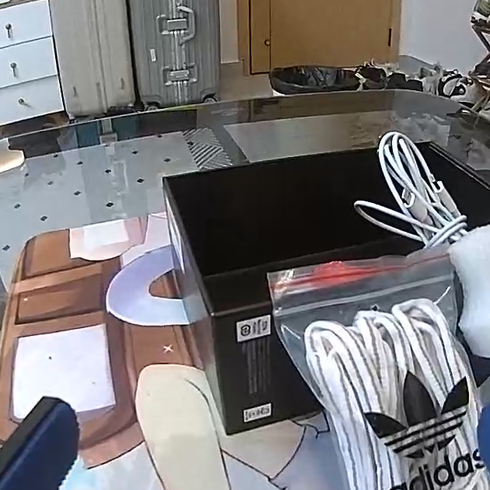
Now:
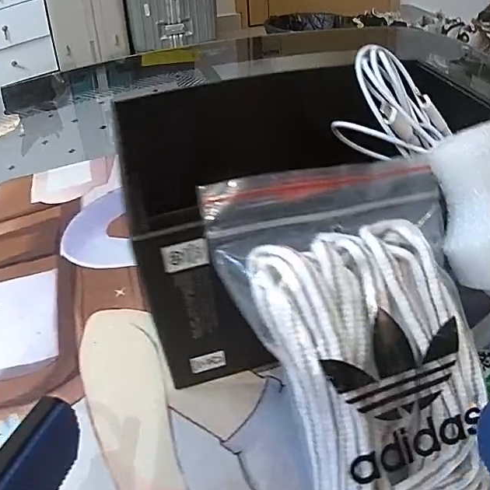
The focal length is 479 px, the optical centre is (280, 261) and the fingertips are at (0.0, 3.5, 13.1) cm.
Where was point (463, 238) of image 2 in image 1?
[476, 318]
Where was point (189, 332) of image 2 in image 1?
[247, 389]
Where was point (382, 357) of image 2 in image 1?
[410, 409]
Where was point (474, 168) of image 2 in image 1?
[485, 262]
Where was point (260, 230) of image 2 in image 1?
[314, 309]
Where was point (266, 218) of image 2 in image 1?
[319, 299]
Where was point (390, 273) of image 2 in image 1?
[416, 343]
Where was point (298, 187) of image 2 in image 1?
[343, 274]
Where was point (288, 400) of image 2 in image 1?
[331, 444]
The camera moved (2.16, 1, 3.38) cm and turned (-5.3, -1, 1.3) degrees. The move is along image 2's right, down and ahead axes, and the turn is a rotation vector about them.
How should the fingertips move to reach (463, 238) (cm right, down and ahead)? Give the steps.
Match in image 1: (476, 318)
Lens distortion: too large to triangulate
Estimated depth ≈ 14.0 cm
Right of the camera ≈ 5.6 cm
Down from the camera ≈ -0.7 cm
From the fingertips = (right, down, depth) − fingertips = (5.6, -0.7, 14.0) − (0.0, 3.5, 13.1) = (5.6, -4.2, 0.9) cm
Between the fingers? no
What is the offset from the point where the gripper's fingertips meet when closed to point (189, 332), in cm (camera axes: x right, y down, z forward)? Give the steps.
Match in image 1: (247, 389)
Lens distortion: small
With the camera's turn undone = (247, 389) rotated by (5.3, 1, -1.3) degrees = (258, 343)
Shift in x = 258 − 189 = 69 px
Pixels from centre = 258 − 280 = -22 px
Depth = (focal length × move right − pixels from centre × move ahead) ÷ shift = (479 × 2.16 − (-22) × 3.38) ÷ 69 = (1034.64 − (-74.36)) ÷ 69 = 1109 ÷ 69 = 16.1 cm
Right of the camera = (x − centre x) × depth ÷ focal length = (189 − 280) × 16.1 ÷ 479 = -3.1 cm
Down from the camera = (y − centre y) × depth ÷ focal length = (332 − 261) × 16.1 ÷ 479 = 2.4 cm
From the fingertips = (right, down, depth) − fingertips = (-3.1, 2.4, 16.1) − (0.0, 3.5, 13.1) = (-3.1, -1.1, 3.0) cm
Between the fingers? no
